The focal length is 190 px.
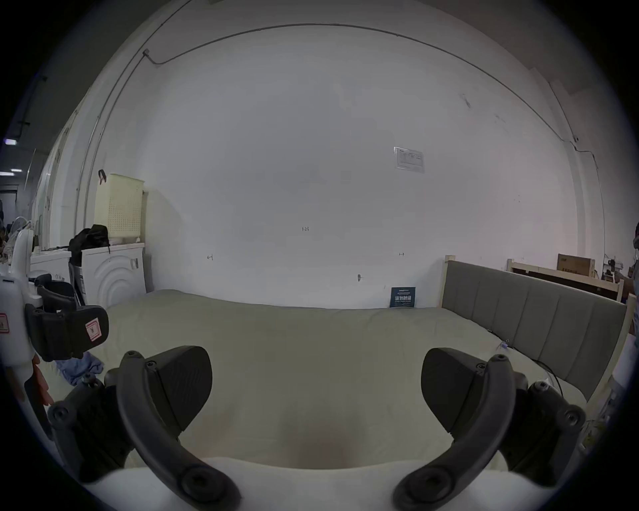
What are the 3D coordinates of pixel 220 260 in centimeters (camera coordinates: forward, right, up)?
(113.2, -64.6, -2.8)

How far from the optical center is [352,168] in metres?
1.085

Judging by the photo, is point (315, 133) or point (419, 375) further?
point (315, 133)

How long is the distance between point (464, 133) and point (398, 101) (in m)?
0.621

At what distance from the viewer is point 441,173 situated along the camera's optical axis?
1085 mm

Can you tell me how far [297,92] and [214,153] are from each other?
0.729m

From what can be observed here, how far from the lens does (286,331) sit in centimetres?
77.9

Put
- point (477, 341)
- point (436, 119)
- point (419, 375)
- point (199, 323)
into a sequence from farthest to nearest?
point (436, 119) > point (199, 323) > point (477, 341) > point (419, 375)

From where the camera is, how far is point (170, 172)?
106.7 centimetres

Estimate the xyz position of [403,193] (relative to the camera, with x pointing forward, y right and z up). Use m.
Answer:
(1.102, 0.537, 0.401)

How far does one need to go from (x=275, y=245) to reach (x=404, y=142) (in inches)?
43.89

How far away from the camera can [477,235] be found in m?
1.126

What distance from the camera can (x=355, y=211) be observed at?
3.645 feet

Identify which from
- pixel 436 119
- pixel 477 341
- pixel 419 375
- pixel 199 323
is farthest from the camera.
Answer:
pixel 436 119

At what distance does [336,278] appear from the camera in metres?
1.146

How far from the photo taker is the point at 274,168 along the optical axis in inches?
42.52

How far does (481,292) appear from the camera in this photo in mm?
709

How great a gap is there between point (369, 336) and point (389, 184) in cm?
90.2

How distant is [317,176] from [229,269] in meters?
0.810

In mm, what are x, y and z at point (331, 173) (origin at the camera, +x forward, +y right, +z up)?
(1088, 75, 503)

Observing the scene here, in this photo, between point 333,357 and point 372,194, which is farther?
point 372,194

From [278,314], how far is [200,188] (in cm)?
99.1
